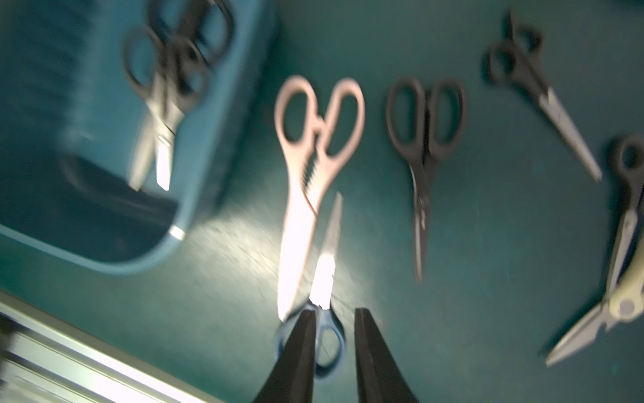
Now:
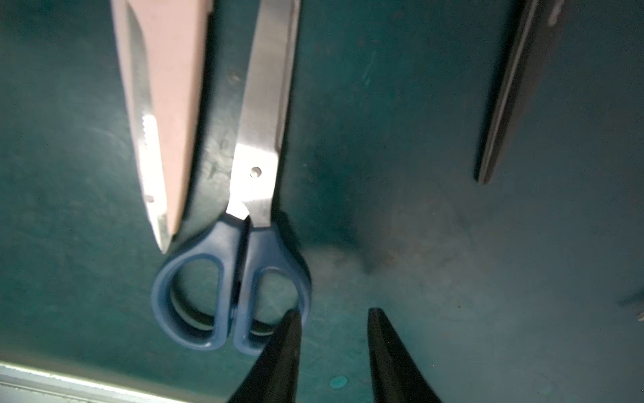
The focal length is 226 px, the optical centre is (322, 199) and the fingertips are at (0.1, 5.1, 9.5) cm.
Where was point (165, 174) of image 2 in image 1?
[290, 286]
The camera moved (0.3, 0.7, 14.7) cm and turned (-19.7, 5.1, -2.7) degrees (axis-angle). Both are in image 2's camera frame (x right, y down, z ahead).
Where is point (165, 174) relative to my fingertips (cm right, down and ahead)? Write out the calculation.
Same point in image 1: (290, 286)
Lens distortion: small
Corrected for the turn = (290, 286) rotated by (19.7, -5.1, 2.7) degrees = (270, 203)
Shift in x = 270 - 165 = 105 px
Pixels from centre = 270 - 322 = -52 px
Depth = (focal length · move right - pixels from centre · move ahead) / shift = (226 · 0.3 - (-52) · 14.7) / 105 = (67.8 - (-764.4)) / 105 = 832.2 / 105 = 7.9 cm
Right of the camera = (x - centre x) · depth / focal length = (165 - 322) · 7.9 / 226 = -5.5 cm
Down from the camera = (y - centre y) · depth / focal length = (174 - 199) · 7.9 / 226 = -0.9 cm
From the fingertips = (right, down, depth) - fingertips = (-5.5, -0.9, 7.9) - (0.1, 5.1, 9.5) = (-5.6, -6.0, -1.6) cm
Would closing now pinch that exact spot? no
